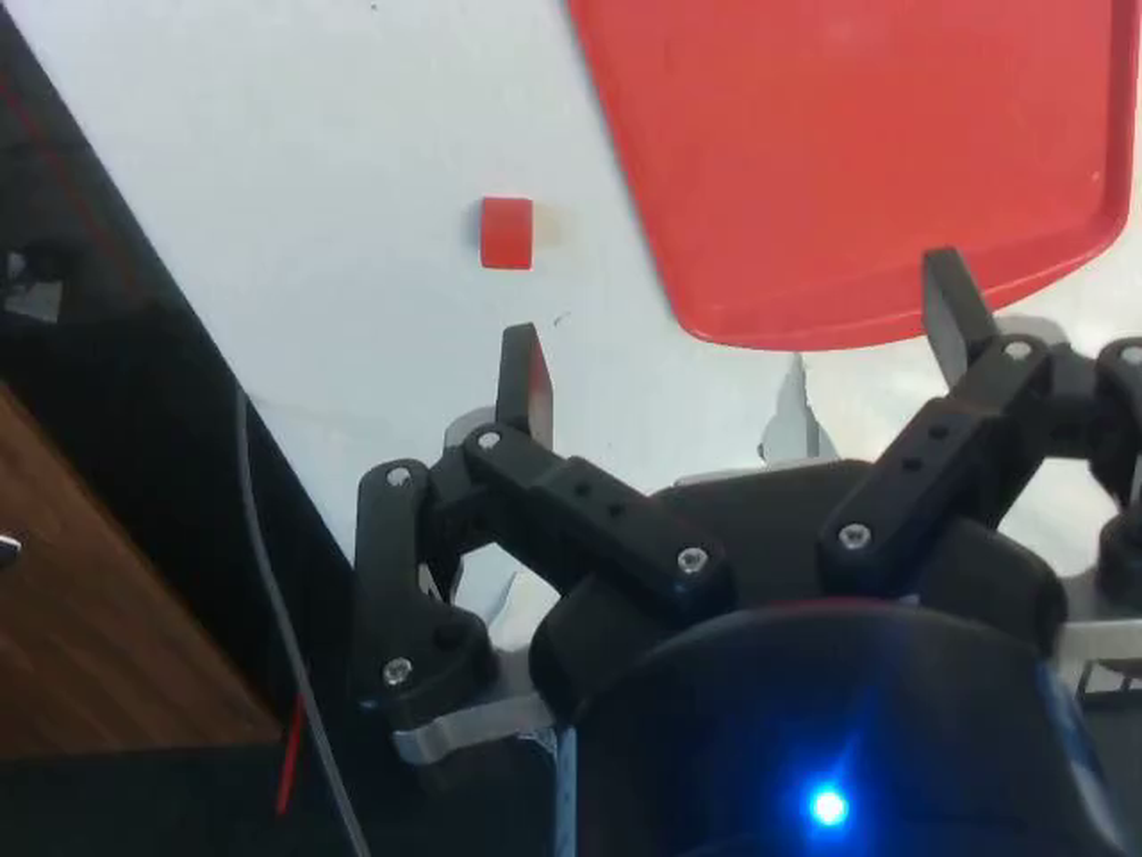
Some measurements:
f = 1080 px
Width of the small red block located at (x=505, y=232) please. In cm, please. 2.9 cm.
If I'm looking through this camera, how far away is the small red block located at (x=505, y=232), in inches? 23.7 in.
